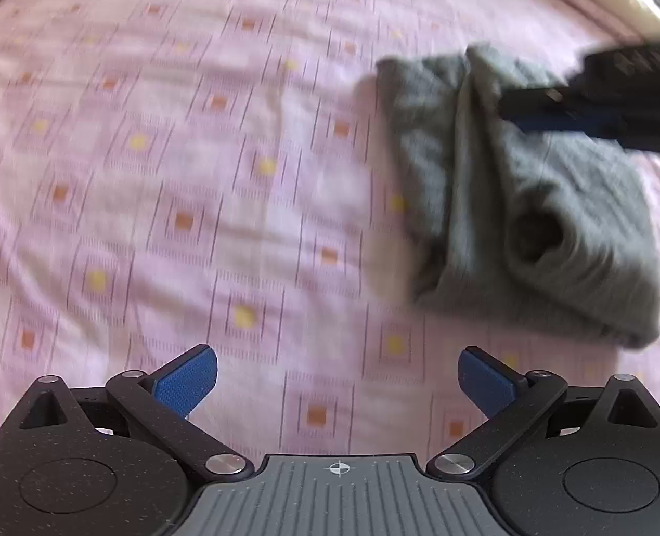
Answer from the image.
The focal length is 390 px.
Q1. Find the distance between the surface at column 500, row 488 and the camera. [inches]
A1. ~2.1 in

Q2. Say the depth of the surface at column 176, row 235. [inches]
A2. ~7.2 in

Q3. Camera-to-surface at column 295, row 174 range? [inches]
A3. ~8.2 in

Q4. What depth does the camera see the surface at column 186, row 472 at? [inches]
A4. ~2.5 in

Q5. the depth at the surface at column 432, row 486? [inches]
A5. ~2.2 in

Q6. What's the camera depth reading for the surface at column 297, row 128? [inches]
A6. ~8.6 in

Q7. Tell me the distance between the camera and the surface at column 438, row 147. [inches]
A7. ~9.0 in

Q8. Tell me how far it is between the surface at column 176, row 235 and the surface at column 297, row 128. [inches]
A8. ~3.7 in

